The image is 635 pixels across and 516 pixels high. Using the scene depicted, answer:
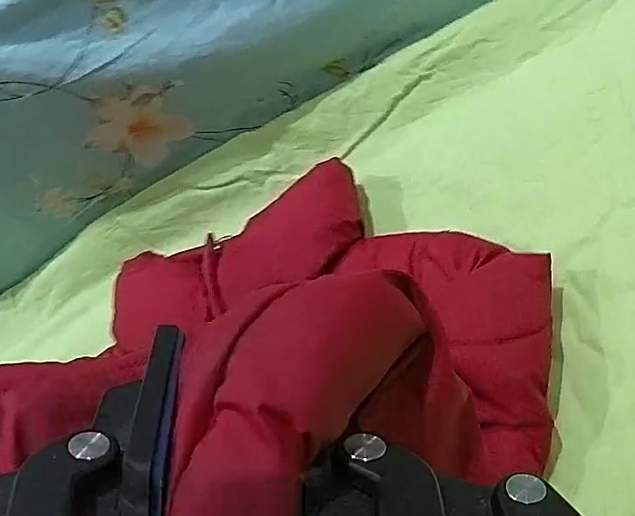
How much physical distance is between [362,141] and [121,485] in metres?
0.439

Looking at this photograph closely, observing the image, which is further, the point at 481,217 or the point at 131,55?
the point at 131,55

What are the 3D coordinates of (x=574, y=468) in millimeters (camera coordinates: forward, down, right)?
(245, 110, 138)

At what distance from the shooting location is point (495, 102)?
410 millimetres

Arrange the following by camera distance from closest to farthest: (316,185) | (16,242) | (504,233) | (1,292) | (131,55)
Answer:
1. (504,233)
2. (316,185)
3. (131,55)
4. (16,242)
5. (1,292)

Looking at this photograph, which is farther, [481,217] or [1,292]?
[1,292]

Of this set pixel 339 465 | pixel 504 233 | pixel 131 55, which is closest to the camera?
pixel 339 465

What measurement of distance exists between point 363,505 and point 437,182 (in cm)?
35.5

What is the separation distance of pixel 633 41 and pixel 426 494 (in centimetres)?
41.0

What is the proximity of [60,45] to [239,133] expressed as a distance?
20.2 centimetres

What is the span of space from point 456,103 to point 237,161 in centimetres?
22.5

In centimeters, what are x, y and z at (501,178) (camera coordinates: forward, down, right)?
(37.4, -5.4, 13.5)

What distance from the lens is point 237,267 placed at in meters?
0.423

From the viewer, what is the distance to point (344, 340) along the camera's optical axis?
10.8 cm

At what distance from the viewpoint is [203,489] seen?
78mm

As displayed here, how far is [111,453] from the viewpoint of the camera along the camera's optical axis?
7.6 centimetres

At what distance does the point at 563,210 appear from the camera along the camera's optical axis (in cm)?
33.0

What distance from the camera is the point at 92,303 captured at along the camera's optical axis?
587mm

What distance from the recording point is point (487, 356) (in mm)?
259

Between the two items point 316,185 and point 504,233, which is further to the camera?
point 316,185

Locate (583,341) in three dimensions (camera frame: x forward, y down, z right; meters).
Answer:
(0.280, 0.050, 0.153)

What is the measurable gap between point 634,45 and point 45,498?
0.446 metres

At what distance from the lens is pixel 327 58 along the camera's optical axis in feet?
1.567
